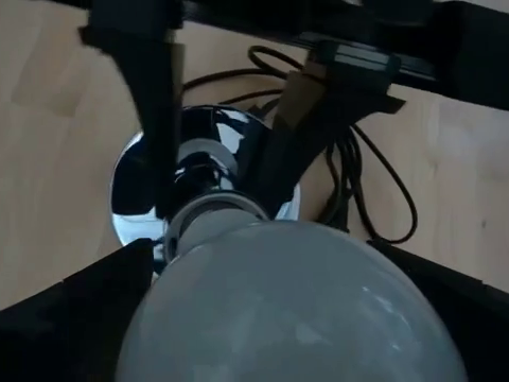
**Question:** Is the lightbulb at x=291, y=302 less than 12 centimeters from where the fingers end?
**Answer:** Yes.

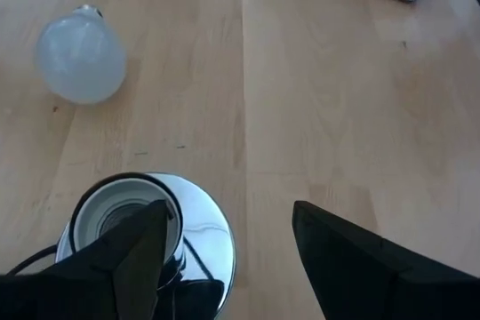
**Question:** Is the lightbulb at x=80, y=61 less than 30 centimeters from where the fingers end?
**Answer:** Yes.

